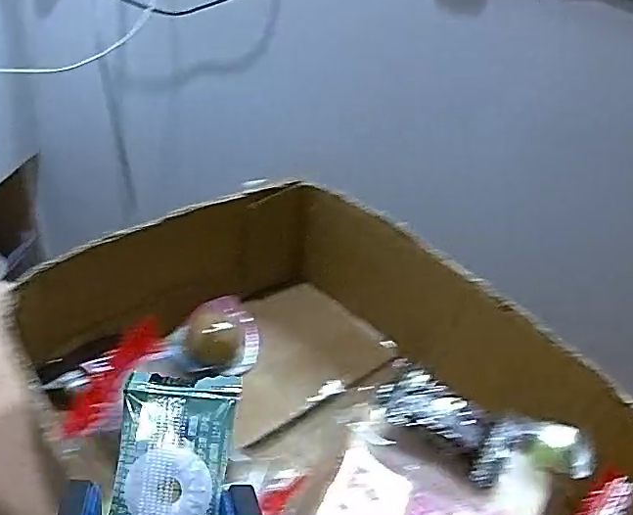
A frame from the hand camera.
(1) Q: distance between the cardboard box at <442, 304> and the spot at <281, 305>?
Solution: About 88 mm.
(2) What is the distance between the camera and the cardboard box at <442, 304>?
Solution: About 265 mm.
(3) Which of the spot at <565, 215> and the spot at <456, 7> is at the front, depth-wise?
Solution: The spot at <456, 7>.
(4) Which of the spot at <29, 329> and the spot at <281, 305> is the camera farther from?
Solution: The spot at <281, 305>.
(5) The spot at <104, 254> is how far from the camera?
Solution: About 243 mm.
